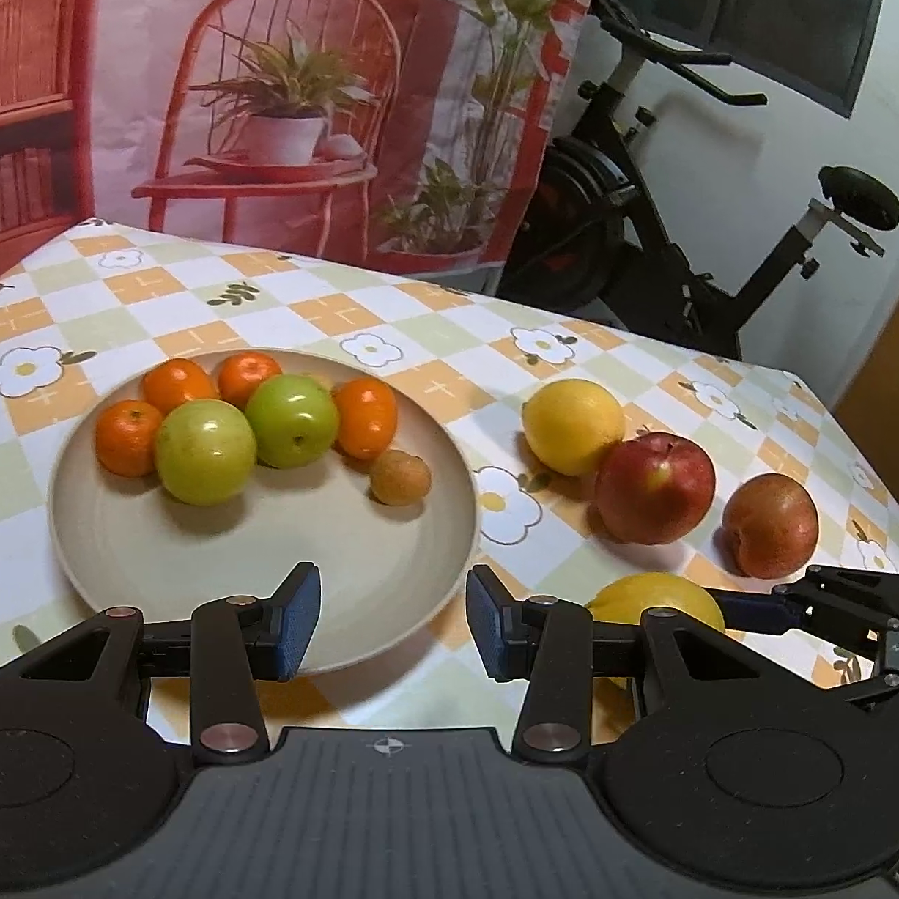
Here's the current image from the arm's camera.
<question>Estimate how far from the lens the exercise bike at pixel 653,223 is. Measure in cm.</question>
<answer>It's about 112.3 cm away.</answer>
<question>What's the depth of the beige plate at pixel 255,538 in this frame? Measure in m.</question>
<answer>0.237 m.</answer>
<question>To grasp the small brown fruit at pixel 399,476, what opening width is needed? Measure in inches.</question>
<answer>Roughly 1.2 in.</answer>
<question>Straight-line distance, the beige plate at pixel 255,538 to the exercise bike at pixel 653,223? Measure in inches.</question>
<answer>That's roughly 49.6 in.</answer>
